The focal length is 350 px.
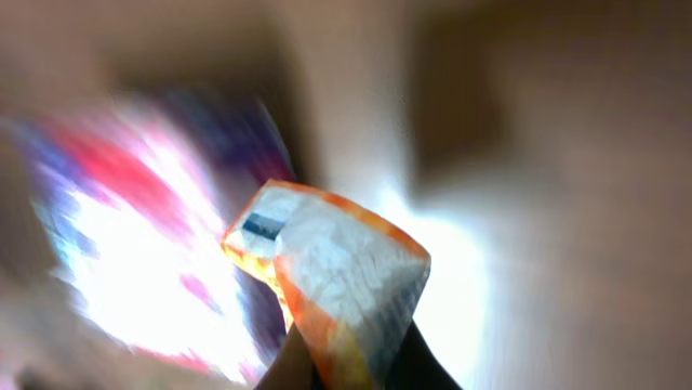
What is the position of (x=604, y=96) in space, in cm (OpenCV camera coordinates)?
(8.6, -3.2, 11.4)

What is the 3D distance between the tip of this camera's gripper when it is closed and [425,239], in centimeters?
7.8

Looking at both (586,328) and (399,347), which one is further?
(586,328)

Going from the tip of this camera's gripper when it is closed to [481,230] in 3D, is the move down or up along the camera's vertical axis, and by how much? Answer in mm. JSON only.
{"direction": "up", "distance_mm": 19}

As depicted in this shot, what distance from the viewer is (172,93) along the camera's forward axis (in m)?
0.20

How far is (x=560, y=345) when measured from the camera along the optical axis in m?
0.15

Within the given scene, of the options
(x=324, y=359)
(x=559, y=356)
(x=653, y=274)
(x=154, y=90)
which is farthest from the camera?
(x=154, y=90)

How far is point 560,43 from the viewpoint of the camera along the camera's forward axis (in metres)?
0.11

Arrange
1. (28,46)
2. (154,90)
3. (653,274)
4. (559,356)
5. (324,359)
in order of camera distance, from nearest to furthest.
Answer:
1. (324,359)
2. (653,274)
3. (559,356)
4. (154,90)
5. (28,46)

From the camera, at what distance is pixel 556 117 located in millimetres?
122

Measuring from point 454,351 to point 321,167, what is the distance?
0.379 ft

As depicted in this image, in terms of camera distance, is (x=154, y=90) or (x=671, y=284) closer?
(x=671, y=284)

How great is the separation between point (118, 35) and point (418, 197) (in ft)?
0.62

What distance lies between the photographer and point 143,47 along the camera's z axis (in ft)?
0.63

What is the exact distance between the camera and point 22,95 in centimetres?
26.0

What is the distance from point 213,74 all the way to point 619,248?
0.19 meters

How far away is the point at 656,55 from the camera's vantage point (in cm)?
10.5

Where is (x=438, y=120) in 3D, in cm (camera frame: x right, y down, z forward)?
(3.8, -2.9, 14.0)

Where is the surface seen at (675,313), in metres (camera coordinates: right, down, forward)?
(0.124, 0.045, 0.130)

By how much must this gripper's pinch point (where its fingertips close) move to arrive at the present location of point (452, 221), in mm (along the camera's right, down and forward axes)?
(48, -23, 58)

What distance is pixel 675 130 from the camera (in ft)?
0.36

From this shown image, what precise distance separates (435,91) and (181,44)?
132 mm

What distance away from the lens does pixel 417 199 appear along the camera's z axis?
156 millimetres

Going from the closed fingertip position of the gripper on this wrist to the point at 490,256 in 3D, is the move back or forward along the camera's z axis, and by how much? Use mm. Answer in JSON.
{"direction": "forward", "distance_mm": 57}

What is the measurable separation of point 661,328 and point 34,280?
20.56 inches

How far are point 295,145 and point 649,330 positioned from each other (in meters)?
0.17

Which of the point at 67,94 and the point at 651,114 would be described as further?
the point at 67,94
